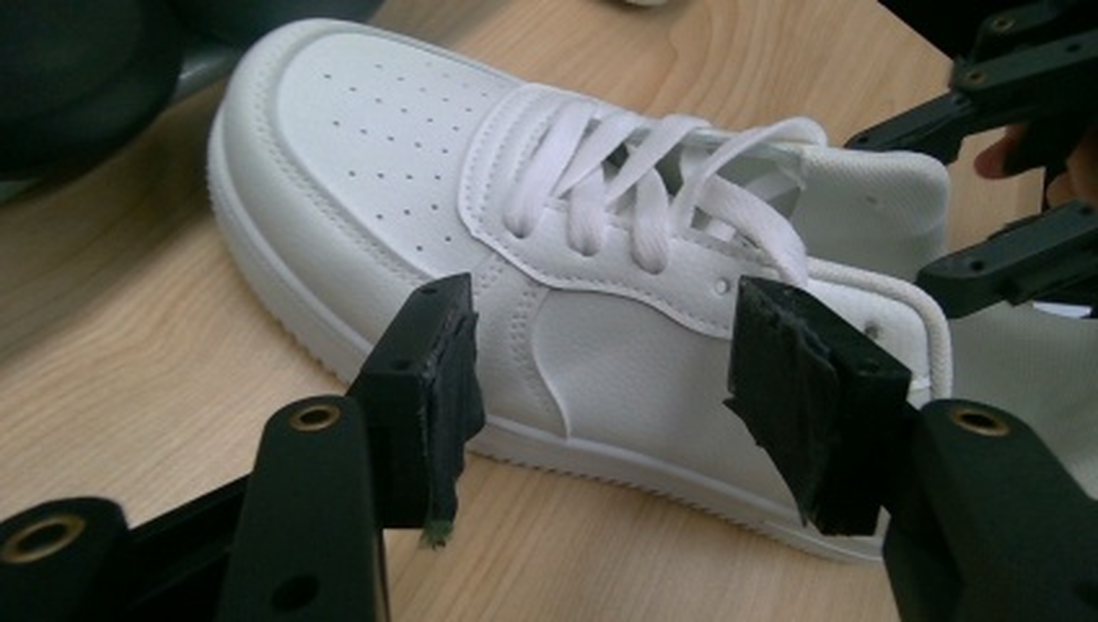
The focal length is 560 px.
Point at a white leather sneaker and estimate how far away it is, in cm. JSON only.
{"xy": [410, 169], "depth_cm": 14.3}
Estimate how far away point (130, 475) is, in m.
0.14
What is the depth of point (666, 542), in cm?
18.6
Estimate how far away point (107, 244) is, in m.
0.17
